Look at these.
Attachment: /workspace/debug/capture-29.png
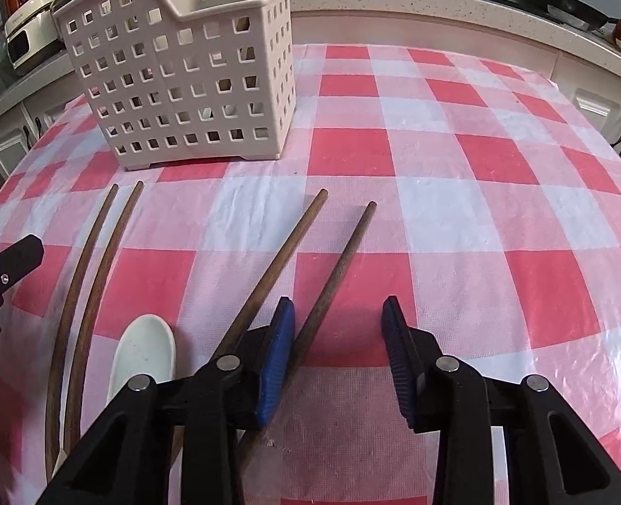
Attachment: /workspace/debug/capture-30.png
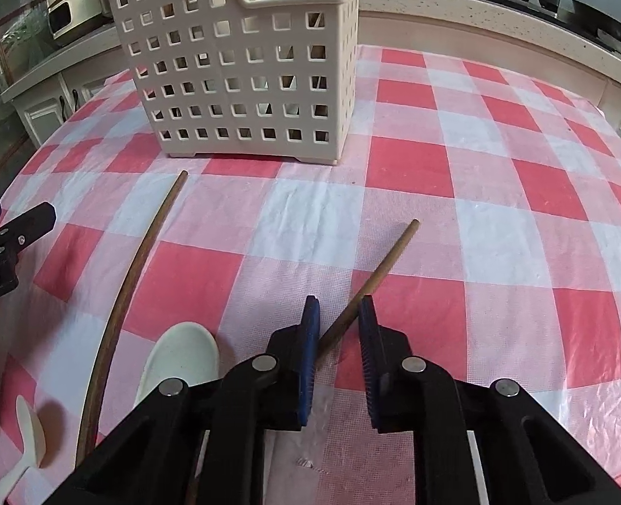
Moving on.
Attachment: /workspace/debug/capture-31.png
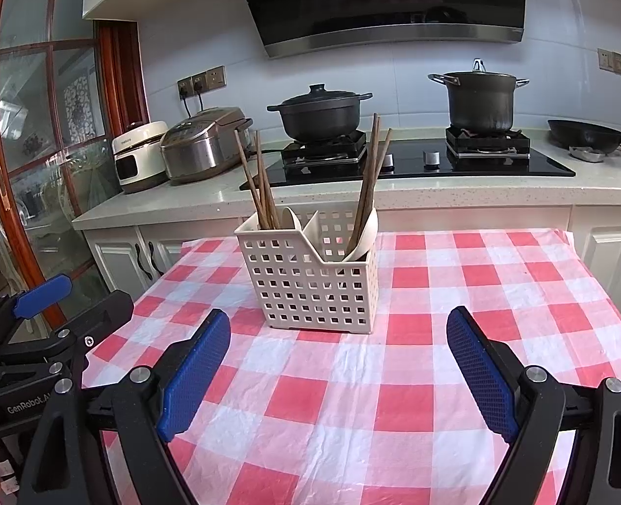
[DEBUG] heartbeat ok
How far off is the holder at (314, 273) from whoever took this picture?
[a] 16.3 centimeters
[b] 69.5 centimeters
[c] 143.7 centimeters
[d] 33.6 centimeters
[d] 33.6 centimeters

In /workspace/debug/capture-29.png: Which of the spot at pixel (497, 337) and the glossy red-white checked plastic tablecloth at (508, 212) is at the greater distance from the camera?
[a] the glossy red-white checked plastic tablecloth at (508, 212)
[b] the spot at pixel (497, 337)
[a] the glossy red-white checked plastic tablecloth at (508, 212)

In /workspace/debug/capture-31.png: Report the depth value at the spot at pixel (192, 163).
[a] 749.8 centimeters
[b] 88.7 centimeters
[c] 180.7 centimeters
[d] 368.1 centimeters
[b] 88.7 centimeters

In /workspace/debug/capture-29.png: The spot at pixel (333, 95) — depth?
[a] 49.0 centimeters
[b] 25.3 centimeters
[b] 25.3 centimeters

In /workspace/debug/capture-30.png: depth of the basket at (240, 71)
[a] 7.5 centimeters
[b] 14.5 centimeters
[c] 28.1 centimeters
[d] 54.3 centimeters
[b] 14.5 centimeters

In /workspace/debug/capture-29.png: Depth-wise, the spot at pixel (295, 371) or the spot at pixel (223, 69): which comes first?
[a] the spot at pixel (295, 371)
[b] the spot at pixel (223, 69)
[a] the spot at pixel (295, 371)

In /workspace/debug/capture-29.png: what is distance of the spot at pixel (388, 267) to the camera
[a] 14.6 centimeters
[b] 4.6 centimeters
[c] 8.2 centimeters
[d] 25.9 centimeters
[a] 14.6 centimeters

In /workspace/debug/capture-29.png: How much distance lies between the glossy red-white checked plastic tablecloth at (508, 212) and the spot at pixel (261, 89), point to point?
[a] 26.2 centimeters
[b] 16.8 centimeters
[b] 16.8 centimeters

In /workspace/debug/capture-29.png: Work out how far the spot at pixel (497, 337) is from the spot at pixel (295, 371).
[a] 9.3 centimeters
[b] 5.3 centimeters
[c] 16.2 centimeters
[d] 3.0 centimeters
[a] 9.3 centimeters

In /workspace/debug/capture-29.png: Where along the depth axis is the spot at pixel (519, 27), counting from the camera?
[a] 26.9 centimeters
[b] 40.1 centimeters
[a] 26.9 centimeters

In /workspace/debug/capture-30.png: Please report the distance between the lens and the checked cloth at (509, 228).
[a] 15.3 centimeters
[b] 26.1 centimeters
[a] 15.3 centimeters

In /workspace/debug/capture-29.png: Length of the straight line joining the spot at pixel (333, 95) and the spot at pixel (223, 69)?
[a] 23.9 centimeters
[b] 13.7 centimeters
[b] 13.7 centimeters

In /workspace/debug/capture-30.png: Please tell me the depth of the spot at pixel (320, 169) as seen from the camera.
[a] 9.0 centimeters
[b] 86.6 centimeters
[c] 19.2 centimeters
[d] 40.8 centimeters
[c] 19.2 centimeters

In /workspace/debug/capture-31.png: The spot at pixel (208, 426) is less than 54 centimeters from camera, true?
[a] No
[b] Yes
[b] Yes

